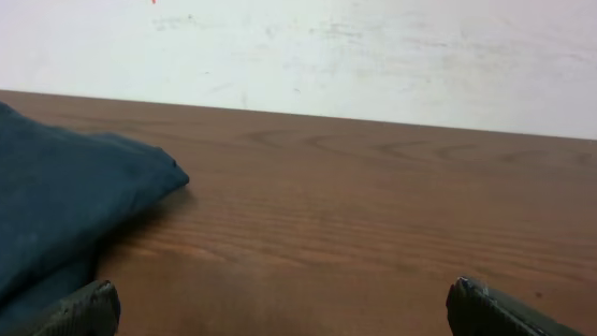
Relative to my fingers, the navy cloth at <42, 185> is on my left.
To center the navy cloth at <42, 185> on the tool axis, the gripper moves 174 millimeters left and 45 millimeters down.
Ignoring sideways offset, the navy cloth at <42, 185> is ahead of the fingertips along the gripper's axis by 149 millimeters.
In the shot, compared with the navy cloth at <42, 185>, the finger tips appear lower.
